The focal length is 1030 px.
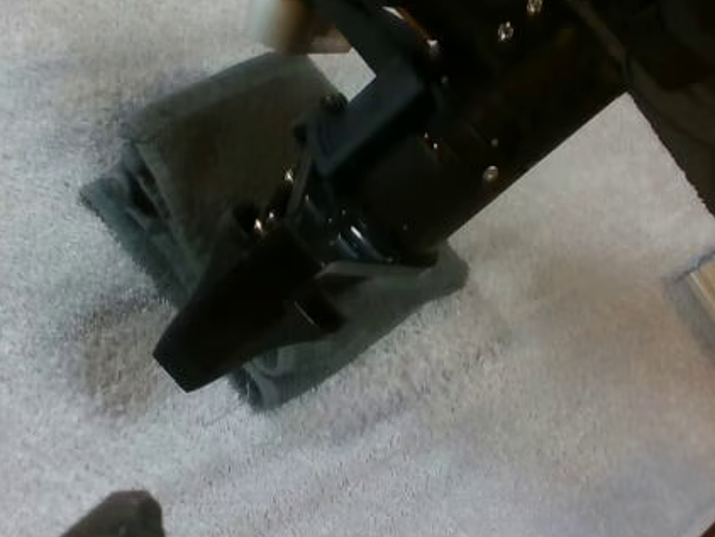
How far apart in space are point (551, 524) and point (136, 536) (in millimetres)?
428

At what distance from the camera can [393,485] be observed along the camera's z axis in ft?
1.524

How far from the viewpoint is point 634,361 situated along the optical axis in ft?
1.895

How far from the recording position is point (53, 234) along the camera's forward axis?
0.442 metres

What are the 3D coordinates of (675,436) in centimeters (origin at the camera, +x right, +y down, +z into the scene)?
(17.7, 9.3, 56.6)

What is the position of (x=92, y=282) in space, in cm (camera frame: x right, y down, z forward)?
(-11.1, 0.6, 44.0)

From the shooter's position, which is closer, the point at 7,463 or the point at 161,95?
the point at 7,463

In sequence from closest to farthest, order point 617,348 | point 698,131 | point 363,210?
point 363,210 → point 617,348 → point 698,131

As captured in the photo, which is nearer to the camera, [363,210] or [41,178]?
[363,210]

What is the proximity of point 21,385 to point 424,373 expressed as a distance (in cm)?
18.8

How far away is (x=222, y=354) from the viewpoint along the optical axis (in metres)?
0.348

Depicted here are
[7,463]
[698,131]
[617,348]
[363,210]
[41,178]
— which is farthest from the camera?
[698,131]

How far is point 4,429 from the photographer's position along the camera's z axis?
39.5 cm

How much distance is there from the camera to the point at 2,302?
417 millimetres

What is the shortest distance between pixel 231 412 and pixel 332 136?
0.161m

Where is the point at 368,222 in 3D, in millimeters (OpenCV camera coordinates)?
(4, -15, 330)

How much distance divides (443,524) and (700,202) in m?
0.326

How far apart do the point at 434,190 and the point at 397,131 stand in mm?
22

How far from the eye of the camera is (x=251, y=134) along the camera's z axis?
1.586 ft

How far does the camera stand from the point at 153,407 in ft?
1.400

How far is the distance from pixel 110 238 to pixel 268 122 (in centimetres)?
9.3

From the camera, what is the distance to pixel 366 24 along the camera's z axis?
31.8 centimetres

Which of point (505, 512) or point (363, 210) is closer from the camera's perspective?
point (363, 210)
